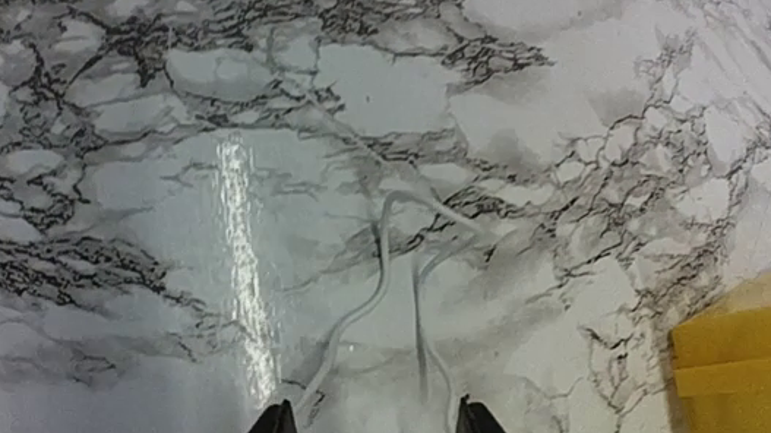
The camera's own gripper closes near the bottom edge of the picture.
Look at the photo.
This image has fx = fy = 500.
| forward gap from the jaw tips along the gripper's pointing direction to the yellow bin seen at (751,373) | 1.7 in |
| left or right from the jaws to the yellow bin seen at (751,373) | Right |
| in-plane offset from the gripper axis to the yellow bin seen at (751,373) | 6.3 in right, 2.2 in down |
